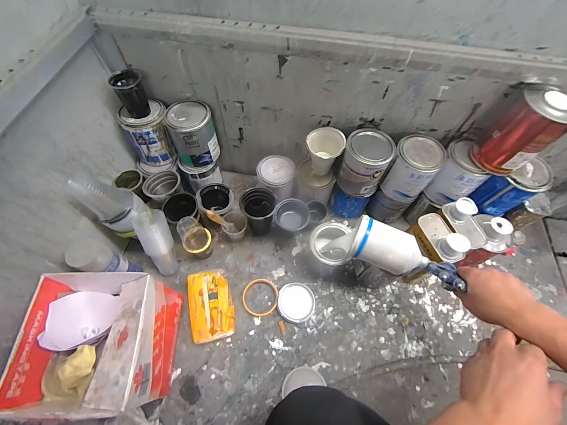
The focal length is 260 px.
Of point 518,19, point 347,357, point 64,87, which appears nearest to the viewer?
point 518,19

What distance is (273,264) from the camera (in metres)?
0.729

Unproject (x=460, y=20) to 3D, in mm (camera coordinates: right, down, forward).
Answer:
(289, -313, 427)

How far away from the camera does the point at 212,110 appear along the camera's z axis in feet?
2.208

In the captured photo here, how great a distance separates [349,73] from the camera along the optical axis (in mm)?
529

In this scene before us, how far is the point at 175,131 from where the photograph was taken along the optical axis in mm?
616

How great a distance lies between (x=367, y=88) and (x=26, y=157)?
2.097 ft

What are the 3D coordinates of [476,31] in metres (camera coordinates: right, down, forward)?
(0.322, -0.302, 0.437)

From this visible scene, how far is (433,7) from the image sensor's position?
418 millimetres

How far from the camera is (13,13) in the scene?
38.6cm

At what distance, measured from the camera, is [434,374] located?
0.612m

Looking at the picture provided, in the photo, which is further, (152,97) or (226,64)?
(152,97)

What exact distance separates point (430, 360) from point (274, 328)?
0.376 m

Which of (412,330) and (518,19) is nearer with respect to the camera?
(518,19)

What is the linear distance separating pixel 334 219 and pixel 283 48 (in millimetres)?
483

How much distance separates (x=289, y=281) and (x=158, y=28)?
620mm

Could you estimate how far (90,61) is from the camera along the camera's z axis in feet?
1.748

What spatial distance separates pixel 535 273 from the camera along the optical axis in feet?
2.438

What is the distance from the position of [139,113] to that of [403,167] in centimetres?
60.9

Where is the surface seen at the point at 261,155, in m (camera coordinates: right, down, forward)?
(-0.067, -0.174, 0.796)

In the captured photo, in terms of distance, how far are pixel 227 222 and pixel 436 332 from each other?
60.4cm

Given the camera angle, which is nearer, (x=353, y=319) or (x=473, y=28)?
(x=473, y=28)

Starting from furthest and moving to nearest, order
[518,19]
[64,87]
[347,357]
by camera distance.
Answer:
[347,357]
[64,87]
[518,19]
